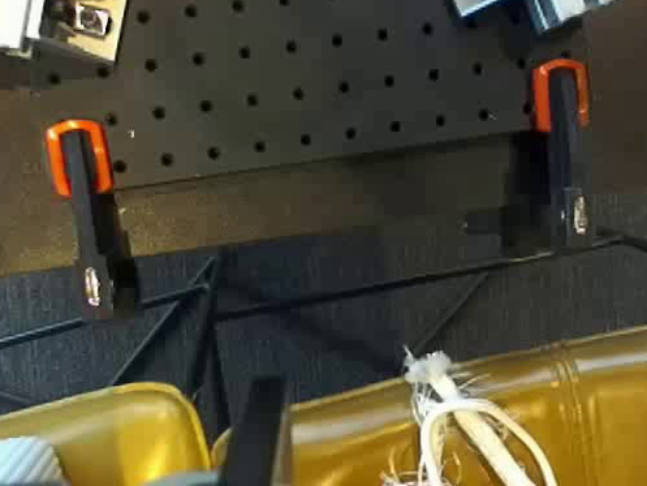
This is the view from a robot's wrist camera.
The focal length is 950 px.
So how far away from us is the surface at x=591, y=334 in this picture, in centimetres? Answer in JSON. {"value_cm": 128.4}
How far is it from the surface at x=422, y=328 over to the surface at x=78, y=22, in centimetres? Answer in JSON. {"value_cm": 80.5}
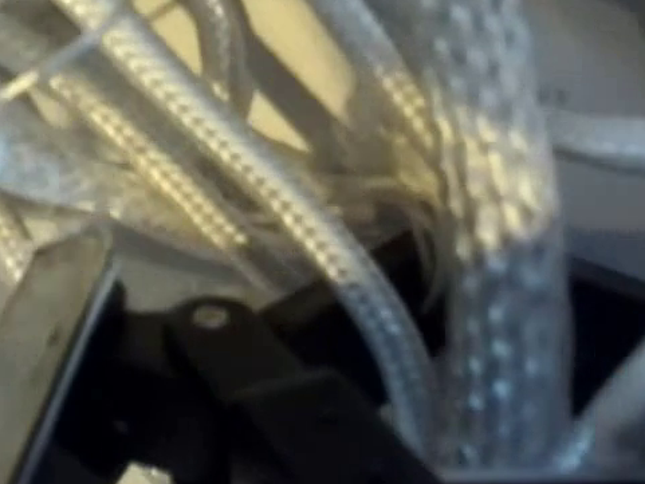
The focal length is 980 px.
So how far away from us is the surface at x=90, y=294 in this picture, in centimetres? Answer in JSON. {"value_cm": 12.7}
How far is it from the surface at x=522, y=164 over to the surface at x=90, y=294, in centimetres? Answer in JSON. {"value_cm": 5.9}
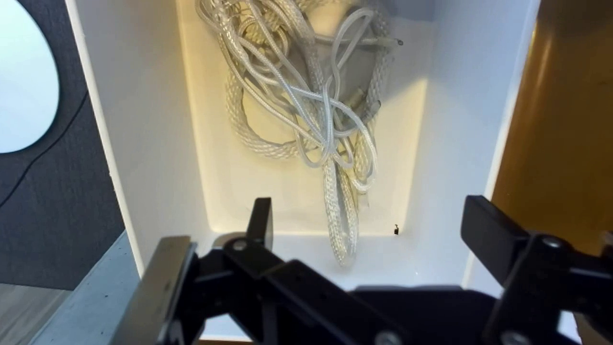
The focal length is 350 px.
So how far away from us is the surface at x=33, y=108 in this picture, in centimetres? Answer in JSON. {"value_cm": 116.4}
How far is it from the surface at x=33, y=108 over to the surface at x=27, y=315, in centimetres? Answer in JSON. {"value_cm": 77.9}
